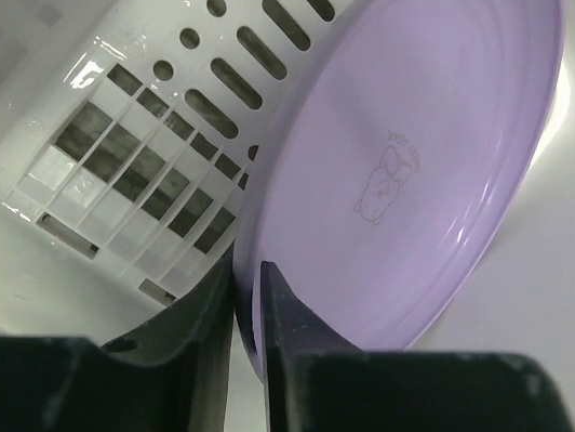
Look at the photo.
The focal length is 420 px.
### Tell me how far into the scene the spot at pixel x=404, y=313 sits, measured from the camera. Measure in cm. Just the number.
22.7

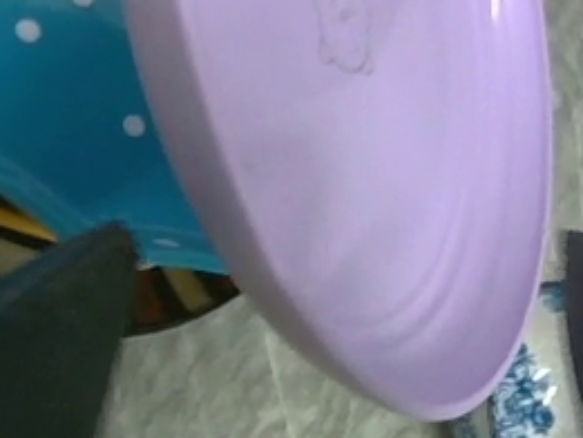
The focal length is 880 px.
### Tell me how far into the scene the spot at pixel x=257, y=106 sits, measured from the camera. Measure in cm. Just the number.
17.3

